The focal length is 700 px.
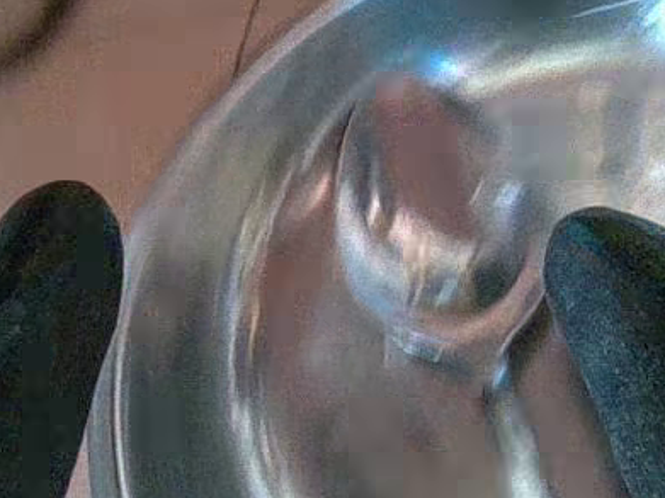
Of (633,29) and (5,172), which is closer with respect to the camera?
(633,29)

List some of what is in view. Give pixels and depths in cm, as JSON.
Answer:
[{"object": "metal spoon", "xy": [422, 208], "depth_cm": 14.9}]

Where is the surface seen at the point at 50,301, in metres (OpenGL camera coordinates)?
(-0.032, -0.006, -0.077)

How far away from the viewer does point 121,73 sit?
230 millimetres

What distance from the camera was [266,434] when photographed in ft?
0.468

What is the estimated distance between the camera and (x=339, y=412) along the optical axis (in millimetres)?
141

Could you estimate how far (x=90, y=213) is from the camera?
3.60 inches

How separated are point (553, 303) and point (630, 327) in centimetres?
2.1

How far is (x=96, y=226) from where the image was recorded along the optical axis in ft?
0.299

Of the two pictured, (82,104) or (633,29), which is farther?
(82,104)

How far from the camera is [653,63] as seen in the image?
151mm

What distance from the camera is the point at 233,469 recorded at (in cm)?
13.9

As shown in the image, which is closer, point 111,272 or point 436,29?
point 111,272

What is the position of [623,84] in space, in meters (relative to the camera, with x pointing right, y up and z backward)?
(0.064, 0.036, -0.152)

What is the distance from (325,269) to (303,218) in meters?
0.014

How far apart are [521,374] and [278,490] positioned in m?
0.052

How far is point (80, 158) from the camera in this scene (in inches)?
8.53

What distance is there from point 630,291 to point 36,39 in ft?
0.795
